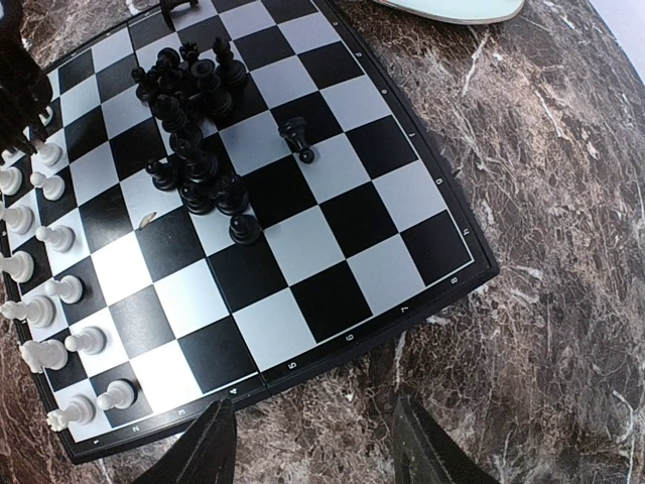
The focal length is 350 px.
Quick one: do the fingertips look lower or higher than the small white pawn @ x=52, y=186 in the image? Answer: lower
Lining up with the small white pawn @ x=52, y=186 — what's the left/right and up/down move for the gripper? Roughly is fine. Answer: 0.16 metres left, 0.05 metres up
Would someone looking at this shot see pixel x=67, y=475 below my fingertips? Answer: yes
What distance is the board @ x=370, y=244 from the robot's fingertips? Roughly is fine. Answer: 0.10 metres
